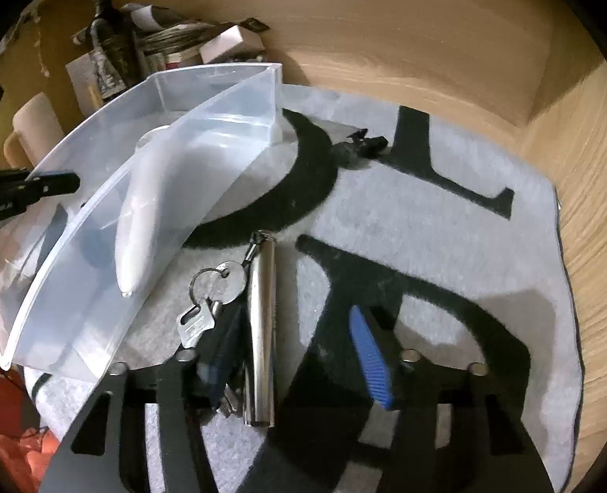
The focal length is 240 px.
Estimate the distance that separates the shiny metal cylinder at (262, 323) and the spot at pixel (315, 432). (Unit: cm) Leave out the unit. 5.9
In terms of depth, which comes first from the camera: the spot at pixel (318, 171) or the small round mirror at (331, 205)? Small round mirror not found
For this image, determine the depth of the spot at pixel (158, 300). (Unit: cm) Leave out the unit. 12.2
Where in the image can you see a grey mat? (440, 233)
